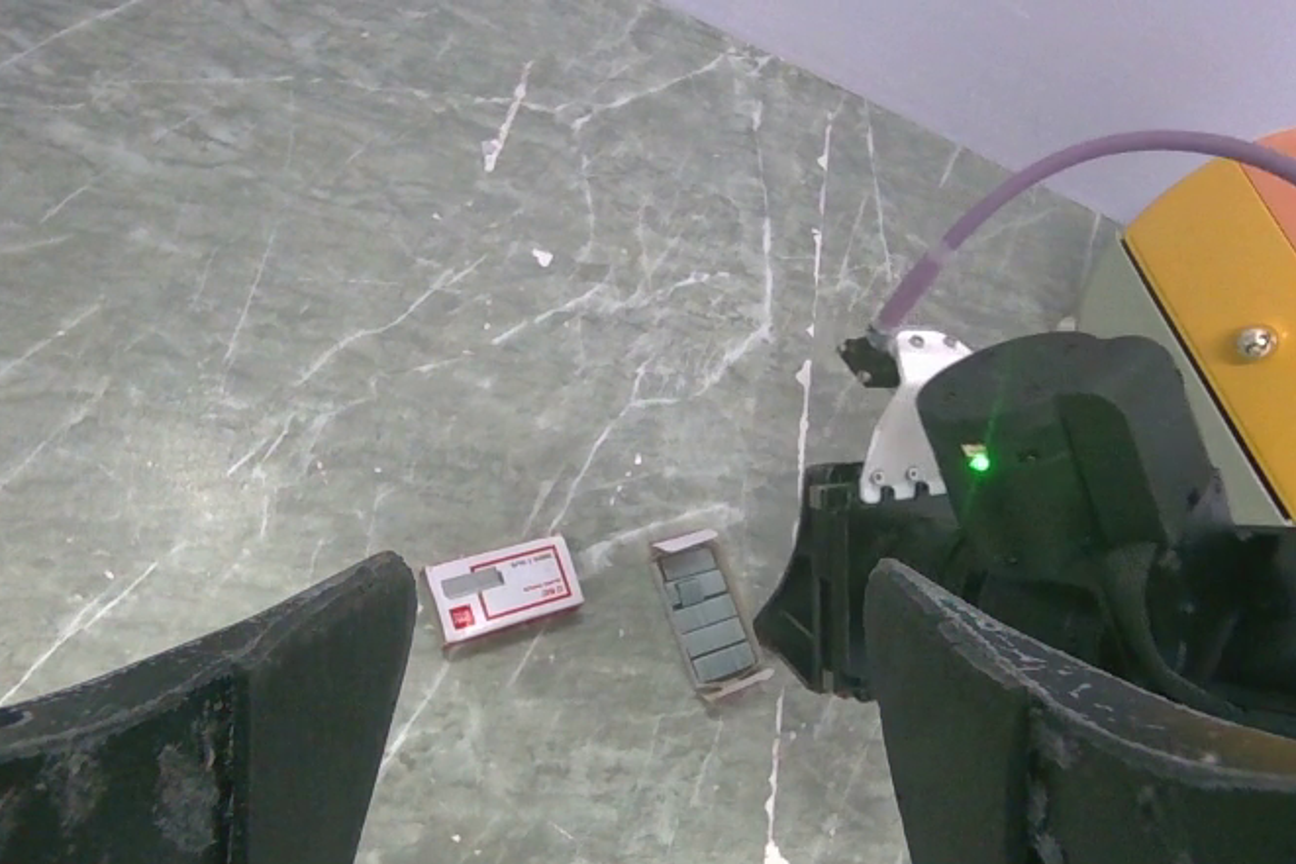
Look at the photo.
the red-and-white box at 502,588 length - 3 inches
